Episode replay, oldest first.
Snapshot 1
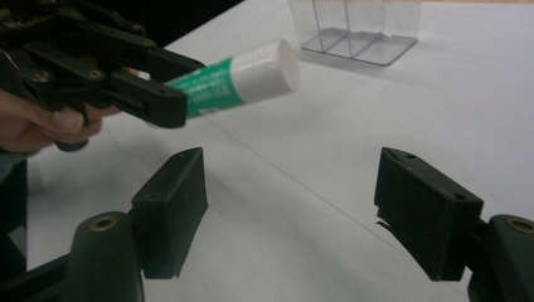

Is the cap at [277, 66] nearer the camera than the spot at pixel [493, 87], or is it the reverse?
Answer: the cap at [277, 66]
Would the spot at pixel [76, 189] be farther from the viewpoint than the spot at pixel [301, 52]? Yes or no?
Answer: no
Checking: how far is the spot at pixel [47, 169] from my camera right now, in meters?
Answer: about 0.331 m
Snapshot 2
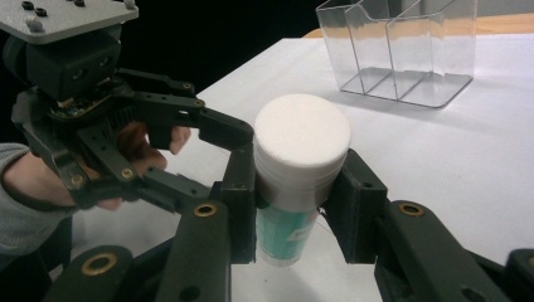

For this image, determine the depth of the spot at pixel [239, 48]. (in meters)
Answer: about 1.096 m
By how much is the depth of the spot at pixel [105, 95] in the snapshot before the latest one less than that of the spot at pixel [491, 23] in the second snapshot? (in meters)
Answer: 0.220 m
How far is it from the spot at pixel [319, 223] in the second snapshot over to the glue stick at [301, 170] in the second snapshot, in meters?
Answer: about 0.144 m
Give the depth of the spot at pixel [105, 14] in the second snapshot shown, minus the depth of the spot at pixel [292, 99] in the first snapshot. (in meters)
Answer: -0.130 m
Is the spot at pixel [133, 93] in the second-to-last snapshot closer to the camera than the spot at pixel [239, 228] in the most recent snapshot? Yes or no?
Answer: no
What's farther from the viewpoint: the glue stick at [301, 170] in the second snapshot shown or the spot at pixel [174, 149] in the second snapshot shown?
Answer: the spot at pixel [174, 149] in the second snapshot shown
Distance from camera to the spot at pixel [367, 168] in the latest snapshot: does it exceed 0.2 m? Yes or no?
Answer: no
